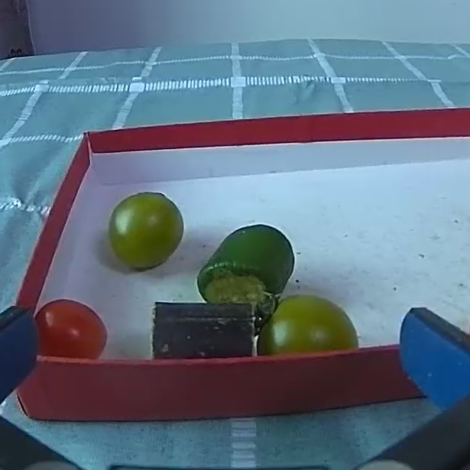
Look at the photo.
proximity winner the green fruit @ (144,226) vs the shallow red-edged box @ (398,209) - The green fruit
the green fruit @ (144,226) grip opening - 35 mm
